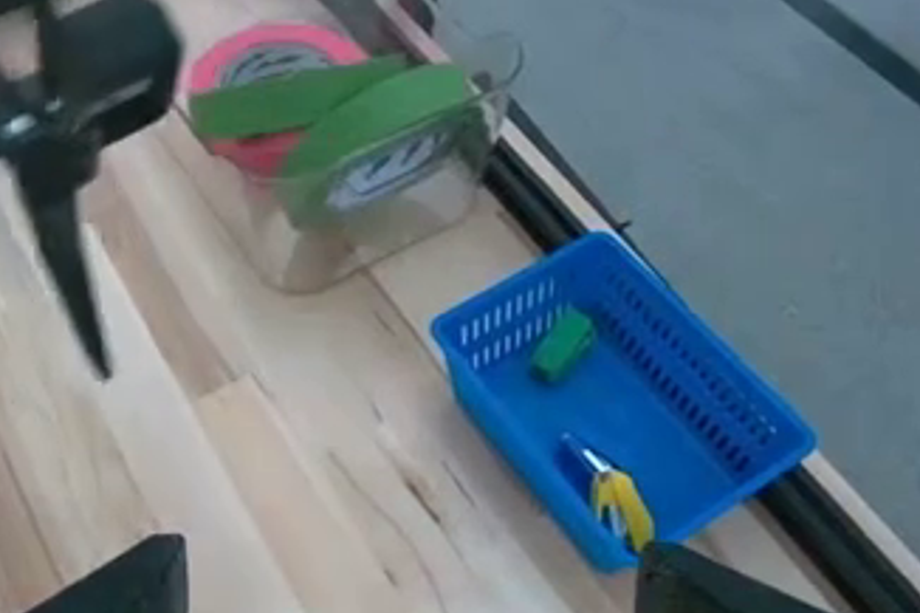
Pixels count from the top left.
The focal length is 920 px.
Q1. Lateral offset, tool tip to the blue basket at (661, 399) in mm?
A1. 164mm to the right

Q2. Checking: how far is the blue basket from my camera right now in mm?
A2. 484mm

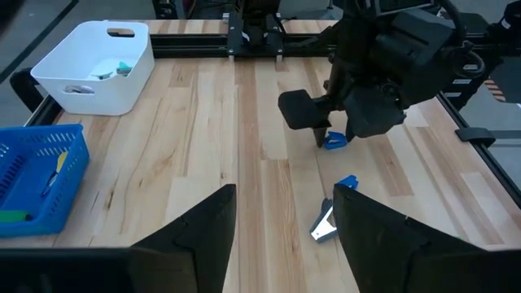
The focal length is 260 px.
Q3. Lateral offset, tool tip to the blue basket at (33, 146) in mm?
A3. 348mm to the left

Q4. Checking: how far is the blue basket from my camera right now in mm?
A4. 384mm

